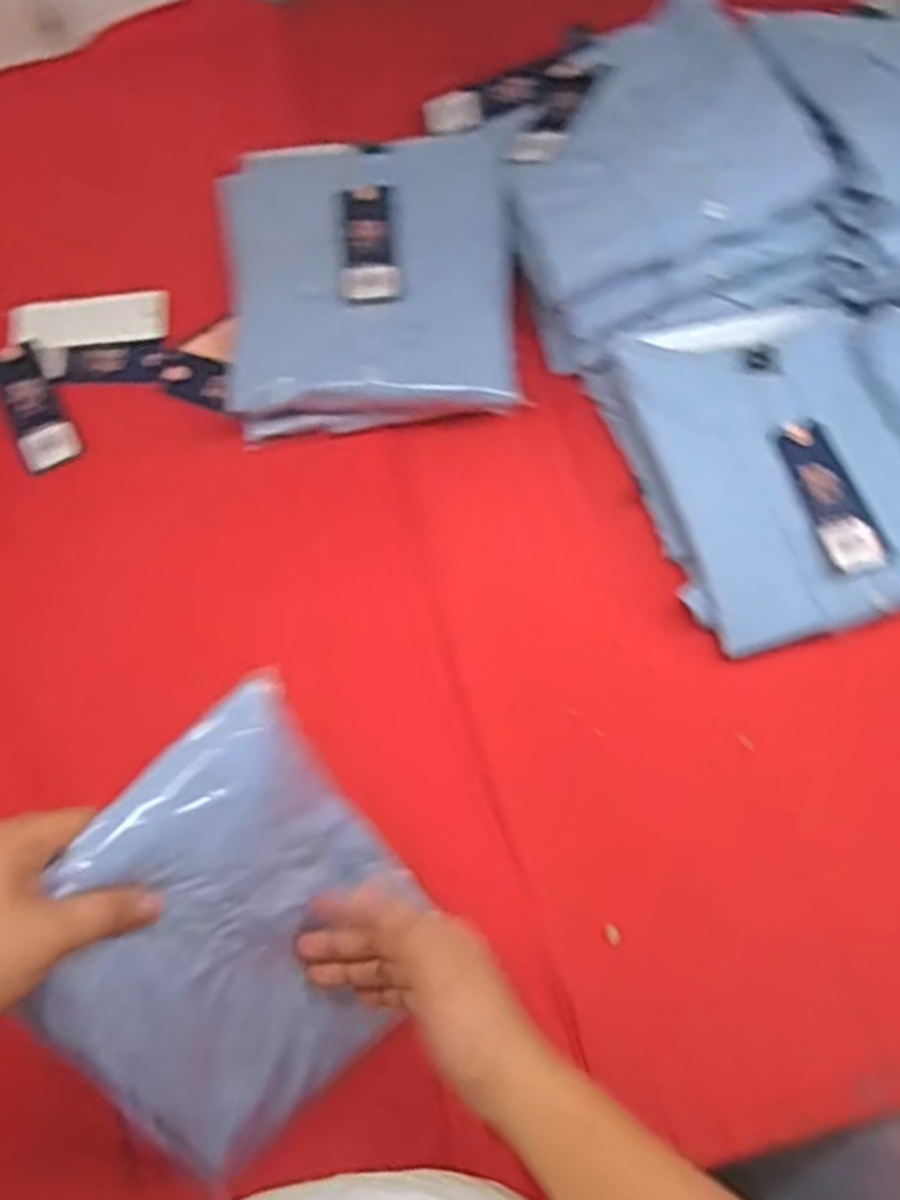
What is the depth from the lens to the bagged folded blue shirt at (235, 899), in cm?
56.5
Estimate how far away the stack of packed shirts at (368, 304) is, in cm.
78.6
